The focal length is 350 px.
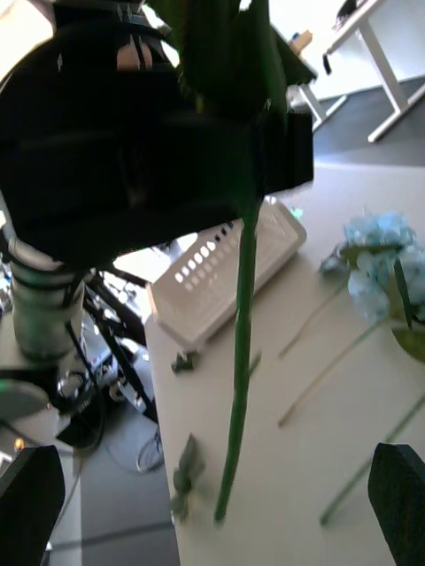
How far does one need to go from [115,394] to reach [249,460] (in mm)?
2119

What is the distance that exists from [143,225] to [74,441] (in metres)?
2.854

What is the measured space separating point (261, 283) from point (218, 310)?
140 mm

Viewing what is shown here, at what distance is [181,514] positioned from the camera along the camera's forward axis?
20.04 inches

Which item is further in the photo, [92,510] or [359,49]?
[359,49]

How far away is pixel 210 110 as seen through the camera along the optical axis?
0.318ft

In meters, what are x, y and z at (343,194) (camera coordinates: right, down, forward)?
(0.314, -0.210, 0.805)

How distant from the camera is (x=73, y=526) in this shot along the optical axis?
1.950 metres

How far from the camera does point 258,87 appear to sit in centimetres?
8.7

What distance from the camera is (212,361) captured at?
72.0cm

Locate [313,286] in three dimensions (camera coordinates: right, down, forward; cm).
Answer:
(19.9, 0.4, 65.5)

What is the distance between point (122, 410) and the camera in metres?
2.390

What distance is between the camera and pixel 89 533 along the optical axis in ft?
5.957

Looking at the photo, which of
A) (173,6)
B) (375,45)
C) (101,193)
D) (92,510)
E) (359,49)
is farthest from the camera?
(359,49)

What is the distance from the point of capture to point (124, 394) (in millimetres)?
2170

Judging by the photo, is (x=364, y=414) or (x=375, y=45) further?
(x=375, y=45)

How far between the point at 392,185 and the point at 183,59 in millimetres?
730

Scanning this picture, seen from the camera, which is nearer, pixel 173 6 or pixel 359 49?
pixel 173 6

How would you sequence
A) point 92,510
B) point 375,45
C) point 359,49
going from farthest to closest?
1. point 359,49
2. point 375,45
3. point 92,510

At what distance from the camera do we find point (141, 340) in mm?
1202

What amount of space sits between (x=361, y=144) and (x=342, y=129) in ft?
1.704

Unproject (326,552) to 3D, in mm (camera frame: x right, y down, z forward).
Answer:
(123, 279, 357)

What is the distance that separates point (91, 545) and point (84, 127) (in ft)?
7.253
